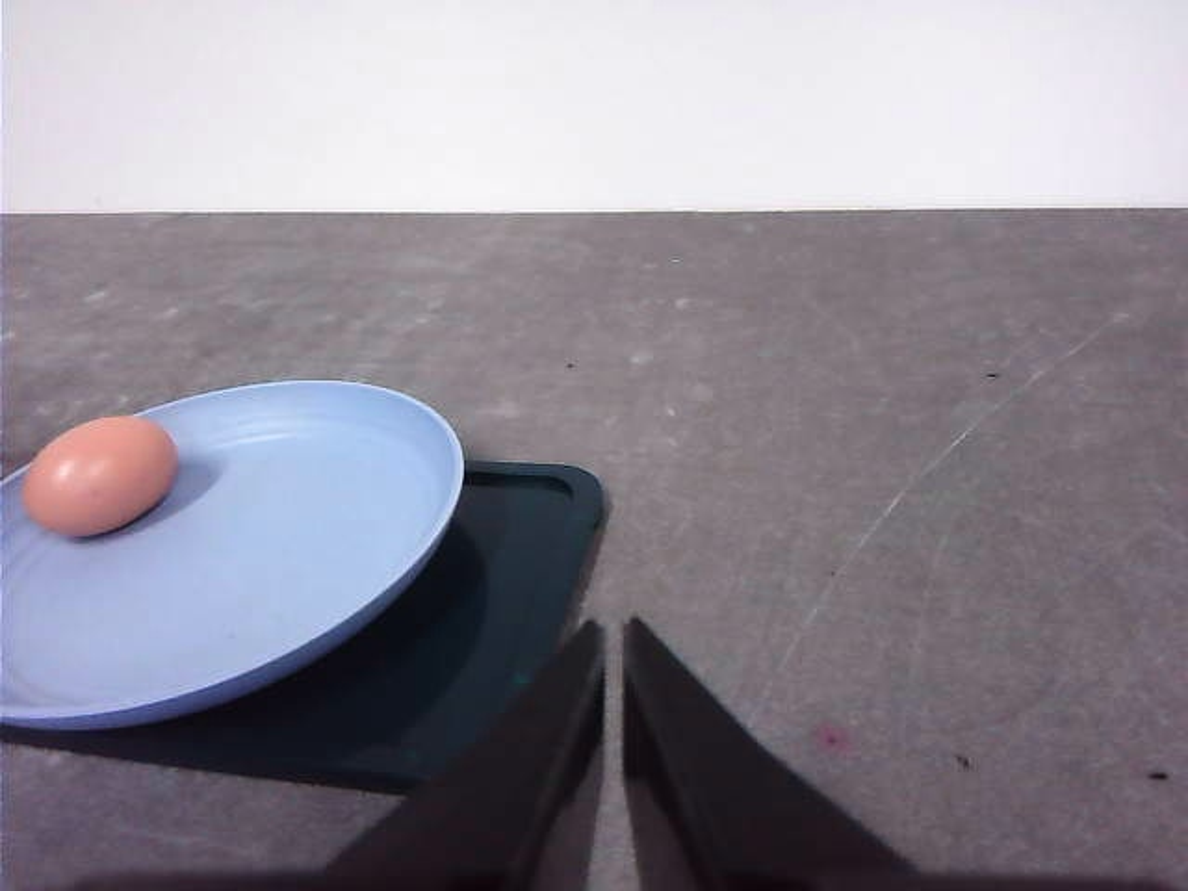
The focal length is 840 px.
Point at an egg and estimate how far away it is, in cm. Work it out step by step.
Position in the image: (108, 468)
Edges: (75, 426), (124, 524)
Span in pixels = √((124 − 75)² + (524 − 426)²) = 110 px
Physical span ≈ 4.4 cm
Depth = focal length × physical span ÷ span in pixels = 840 × 4.4 ÷ 110 = 33.6 cm
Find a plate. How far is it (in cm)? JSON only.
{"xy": [310, 500], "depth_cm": 35.9}
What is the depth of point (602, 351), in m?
0.490
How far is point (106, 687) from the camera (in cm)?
27.8
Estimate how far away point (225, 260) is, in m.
0.660
